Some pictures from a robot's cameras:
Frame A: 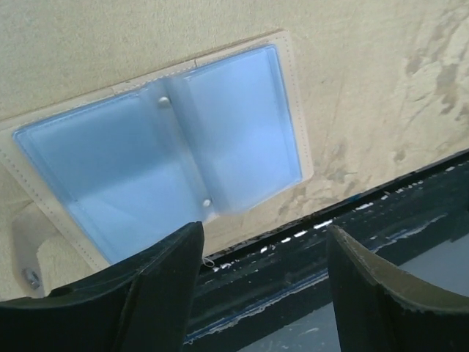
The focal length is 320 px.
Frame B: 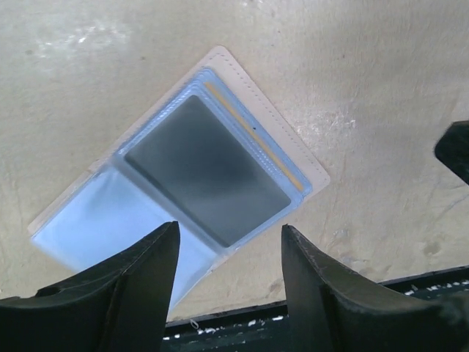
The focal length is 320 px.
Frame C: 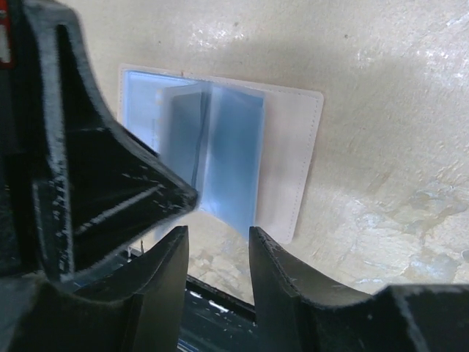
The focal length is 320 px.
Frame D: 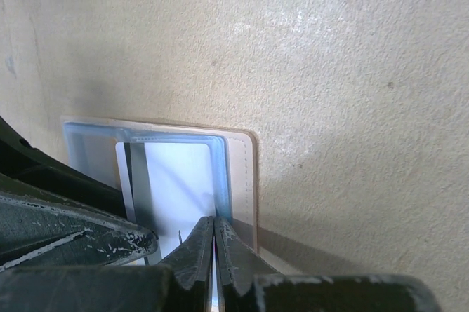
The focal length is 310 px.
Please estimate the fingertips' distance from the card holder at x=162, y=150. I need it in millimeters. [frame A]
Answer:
77
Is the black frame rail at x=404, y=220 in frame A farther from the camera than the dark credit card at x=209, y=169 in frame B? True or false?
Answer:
true
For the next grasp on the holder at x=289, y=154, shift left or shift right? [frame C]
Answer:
right
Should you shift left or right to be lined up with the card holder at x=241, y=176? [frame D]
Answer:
right
